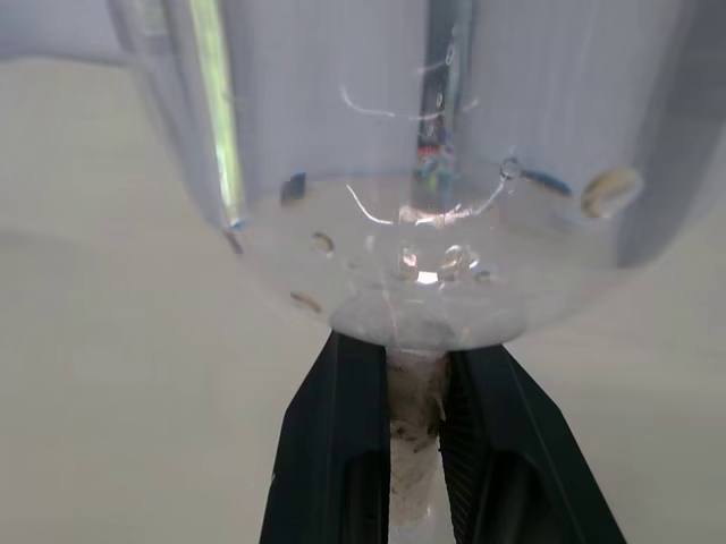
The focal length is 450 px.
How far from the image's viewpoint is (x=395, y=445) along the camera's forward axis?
79mm

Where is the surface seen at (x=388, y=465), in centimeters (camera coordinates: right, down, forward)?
(0.4, 2.6, 6.1)

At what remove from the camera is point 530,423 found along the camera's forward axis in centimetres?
6.4

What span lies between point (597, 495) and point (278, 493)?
43mm

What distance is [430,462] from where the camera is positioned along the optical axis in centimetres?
8.3

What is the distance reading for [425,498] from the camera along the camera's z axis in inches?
3.74

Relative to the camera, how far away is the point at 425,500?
96 mm

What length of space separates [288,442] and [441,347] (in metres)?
0.028

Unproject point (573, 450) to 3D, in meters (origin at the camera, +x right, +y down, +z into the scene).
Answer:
(0.031, 0.025, 0.063)

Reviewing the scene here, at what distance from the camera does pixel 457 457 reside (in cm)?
7.0

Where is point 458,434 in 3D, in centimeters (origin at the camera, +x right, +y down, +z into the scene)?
(1.6, 2.5, 7.0)

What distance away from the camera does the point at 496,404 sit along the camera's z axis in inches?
2.56

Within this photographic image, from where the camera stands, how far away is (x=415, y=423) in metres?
0.078

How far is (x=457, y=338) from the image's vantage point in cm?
7.4
